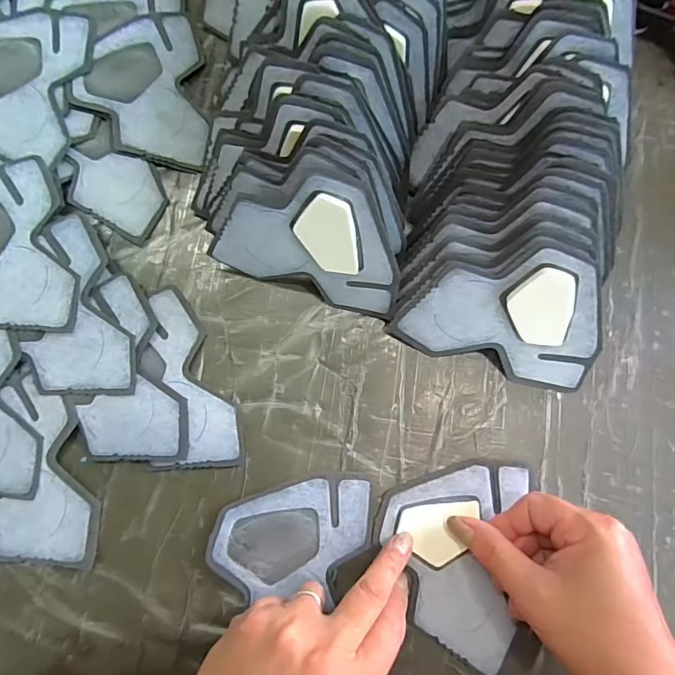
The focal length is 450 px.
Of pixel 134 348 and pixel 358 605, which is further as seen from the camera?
pixel 134 348

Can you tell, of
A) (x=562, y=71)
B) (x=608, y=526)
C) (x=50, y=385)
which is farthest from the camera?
(x=50, y=385)

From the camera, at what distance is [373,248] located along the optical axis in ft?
0.894

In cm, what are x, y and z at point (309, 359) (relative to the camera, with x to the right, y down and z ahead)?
(-2.0, 1.6, 31.4)

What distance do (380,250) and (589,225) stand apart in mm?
116

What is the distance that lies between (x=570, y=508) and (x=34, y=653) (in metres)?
0.331

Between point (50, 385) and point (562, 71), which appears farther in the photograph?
point (50, 385)

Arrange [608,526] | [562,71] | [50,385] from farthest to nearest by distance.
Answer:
[50,385]
[562,71]
[608,526]

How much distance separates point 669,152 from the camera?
0.338m

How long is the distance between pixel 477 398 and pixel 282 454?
140 mm

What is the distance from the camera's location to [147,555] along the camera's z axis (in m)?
0.286

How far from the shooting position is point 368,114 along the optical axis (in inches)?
10.59

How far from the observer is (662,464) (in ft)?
0.992

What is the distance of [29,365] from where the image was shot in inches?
11.86

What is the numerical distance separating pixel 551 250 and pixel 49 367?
0.322m

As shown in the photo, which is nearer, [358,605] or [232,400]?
[358,605]

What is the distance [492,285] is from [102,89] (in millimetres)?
317

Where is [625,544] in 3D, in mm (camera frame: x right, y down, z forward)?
(151, 109, 236)

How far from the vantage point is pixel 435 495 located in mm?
296

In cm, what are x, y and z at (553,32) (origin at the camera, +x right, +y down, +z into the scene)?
(12.6, -17.8, 26.2)

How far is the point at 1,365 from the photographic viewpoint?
29.8 cm

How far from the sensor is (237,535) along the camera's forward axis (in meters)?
0.288

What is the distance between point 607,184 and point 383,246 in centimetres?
12.8
